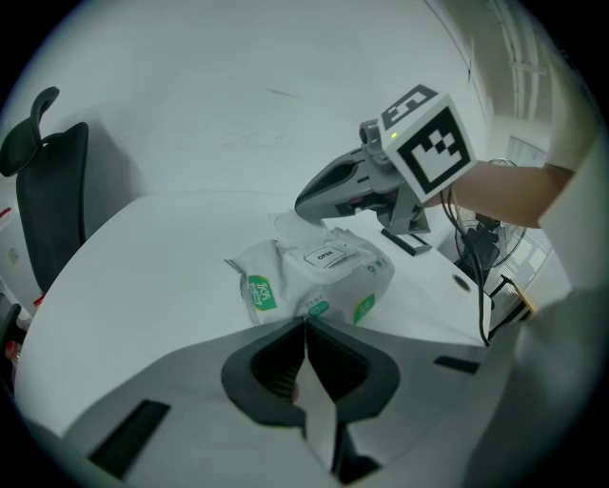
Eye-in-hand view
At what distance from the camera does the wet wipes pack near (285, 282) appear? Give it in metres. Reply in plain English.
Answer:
From where the picture was taken, the wet wipes pack near (285, 282) is about 0.128 m away.
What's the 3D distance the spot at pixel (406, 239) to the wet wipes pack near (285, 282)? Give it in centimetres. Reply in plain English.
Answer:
A straight line from the spot at pixel (406, 239) to the wet wipes pack near (285, 282) would be 38.8 cm long.
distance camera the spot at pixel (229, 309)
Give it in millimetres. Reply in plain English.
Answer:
Seen from the camera, the spot at pixel (229, 309) lies at a depth of 116 mm.
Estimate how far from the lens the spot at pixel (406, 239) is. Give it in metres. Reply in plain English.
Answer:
From where the picture was taken, the spot at pixel (406, 239) is about 0.358 m away.
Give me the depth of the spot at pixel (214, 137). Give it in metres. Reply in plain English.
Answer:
In camera coordinates, the spot at pixel (214, 137) has a depth of 0.302 m.
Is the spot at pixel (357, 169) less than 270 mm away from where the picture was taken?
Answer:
Yes.
